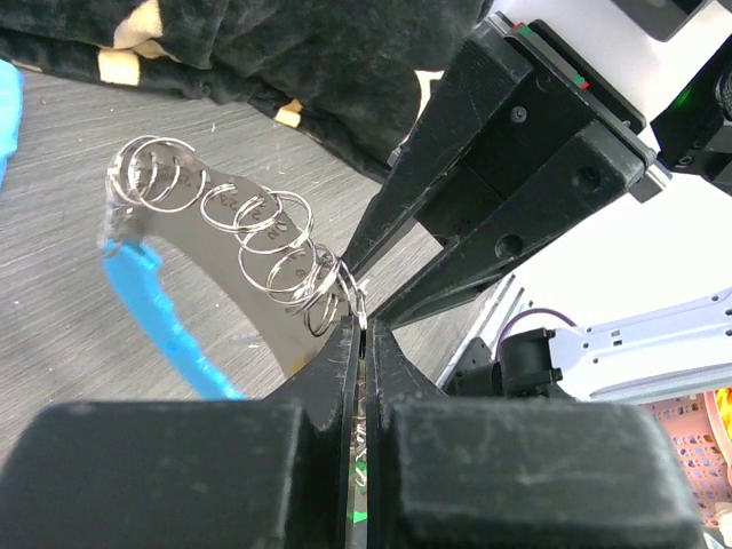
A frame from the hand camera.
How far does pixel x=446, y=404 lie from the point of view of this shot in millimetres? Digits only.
35
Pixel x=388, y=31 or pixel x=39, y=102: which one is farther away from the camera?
pixel x=388, y=31
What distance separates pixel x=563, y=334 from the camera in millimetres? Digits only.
475
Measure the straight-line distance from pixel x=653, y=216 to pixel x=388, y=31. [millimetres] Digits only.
484
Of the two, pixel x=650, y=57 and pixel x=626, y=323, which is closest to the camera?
pixel x=650, y=57
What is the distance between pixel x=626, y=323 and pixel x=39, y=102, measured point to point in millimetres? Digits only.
572
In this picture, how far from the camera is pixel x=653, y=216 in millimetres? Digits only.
671
